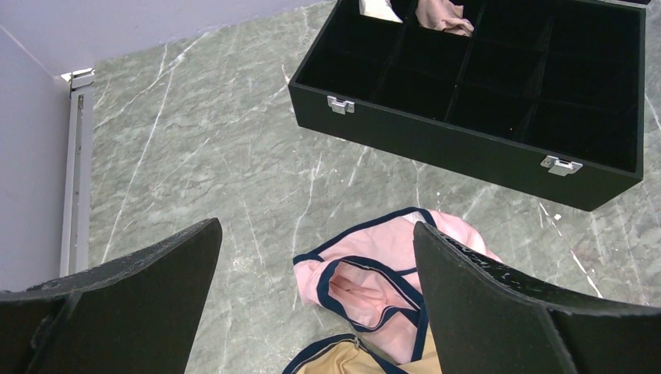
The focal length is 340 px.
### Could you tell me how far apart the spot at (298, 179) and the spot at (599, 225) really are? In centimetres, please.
About 33.3 centimeters

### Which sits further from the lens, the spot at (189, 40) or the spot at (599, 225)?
The spot at (189, 40)

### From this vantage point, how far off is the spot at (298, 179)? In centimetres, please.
About 40.6 centimeters

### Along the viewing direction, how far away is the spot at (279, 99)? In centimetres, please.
About 46.5 centimeters

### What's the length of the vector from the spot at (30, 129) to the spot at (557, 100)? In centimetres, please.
About 66.1 centimeters

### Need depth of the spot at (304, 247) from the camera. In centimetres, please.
About 36.9 centimeters

